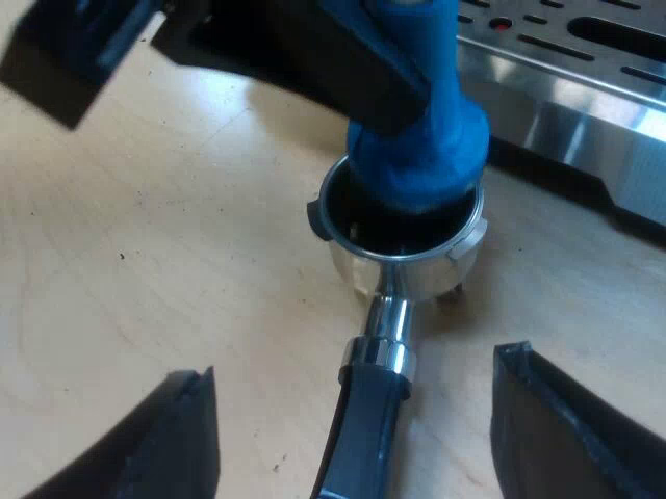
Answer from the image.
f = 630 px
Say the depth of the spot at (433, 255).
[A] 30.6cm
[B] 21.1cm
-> [B] 21.1cm
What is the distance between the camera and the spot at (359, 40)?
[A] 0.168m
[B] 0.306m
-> [A] 0.168m
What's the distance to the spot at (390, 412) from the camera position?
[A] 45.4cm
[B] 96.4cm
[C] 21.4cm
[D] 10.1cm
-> [C] 21.4cm
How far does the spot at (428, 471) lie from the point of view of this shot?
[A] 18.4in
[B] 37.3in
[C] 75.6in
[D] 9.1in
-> [D] 9.1in
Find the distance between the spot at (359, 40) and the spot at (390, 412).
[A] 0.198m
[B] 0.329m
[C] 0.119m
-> [C] 0.119m
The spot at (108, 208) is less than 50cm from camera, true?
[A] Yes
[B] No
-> [A] Yes
